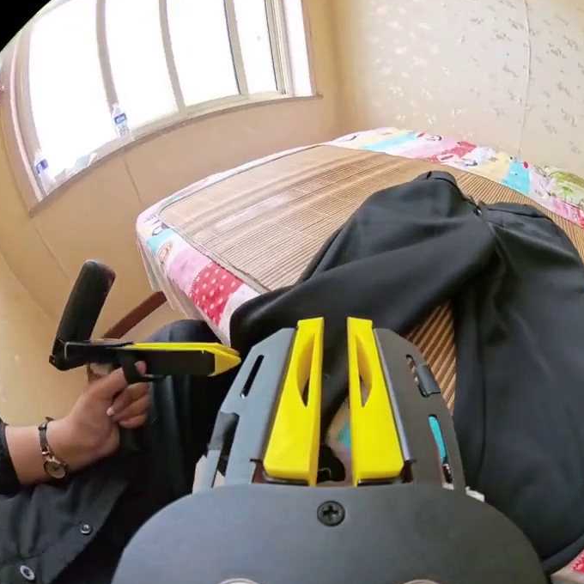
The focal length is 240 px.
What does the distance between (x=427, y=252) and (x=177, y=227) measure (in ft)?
2.06

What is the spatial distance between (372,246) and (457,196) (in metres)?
0.25

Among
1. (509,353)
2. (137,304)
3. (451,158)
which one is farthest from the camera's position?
(137,304)

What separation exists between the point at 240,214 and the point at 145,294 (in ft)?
3.86

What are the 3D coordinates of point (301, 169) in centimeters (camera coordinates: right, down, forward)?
(2.1, -44.8, 83.3)

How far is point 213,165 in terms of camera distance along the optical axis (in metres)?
1.36

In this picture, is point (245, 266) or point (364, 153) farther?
point (364, 153)

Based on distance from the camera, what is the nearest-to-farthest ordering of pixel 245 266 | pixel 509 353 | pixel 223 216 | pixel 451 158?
pixel 509 353 < pixel 245 266 < pixel 223 216 < pixel 451 158

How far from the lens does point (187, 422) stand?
31.7 centimetres

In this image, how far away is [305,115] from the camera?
153.3cm

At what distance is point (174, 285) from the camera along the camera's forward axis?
0.51 m

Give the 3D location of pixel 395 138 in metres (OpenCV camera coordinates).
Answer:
(0.563, -0.927, 1.192)

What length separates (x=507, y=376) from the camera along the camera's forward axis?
181 mm

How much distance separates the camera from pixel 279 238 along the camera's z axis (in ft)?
1.54

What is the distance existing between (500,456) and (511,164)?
56.52 inches

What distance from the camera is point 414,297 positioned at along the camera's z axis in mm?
256

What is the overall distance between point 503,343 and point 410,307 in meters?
0.13

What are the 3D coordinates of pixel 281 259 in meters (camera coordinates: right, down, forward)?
(-0.019, -0.055, 0.411)

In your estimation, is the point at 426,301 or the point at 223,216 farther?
the point at 223,216

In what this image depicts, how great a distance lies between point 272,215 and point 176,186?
1055mm

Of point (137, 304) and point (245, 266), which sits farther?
point (137, 304)

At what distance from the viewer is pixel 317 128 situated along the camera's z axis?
1.63 meters

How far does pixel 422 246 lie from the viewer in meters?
0.30
